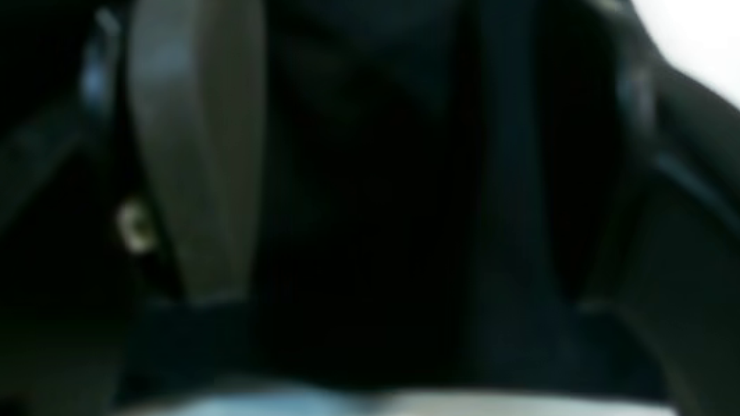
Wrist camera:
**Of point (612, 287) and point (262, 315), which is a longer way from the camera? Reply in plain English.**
Point (262, 315) is further away.

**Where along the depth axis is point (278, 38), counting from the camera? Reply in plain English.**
0.114 meters from the camera.

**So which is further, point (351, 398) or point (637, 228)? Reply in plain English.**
Point (351, 398) is the more distant one.

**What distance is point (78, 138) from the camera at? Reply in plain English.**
That's 0.082 meters.

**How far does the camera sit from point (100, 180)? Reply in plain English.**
It's about 0.084 meters away.

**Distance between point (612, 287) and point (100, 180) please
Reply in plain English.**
approx 0.060 meters

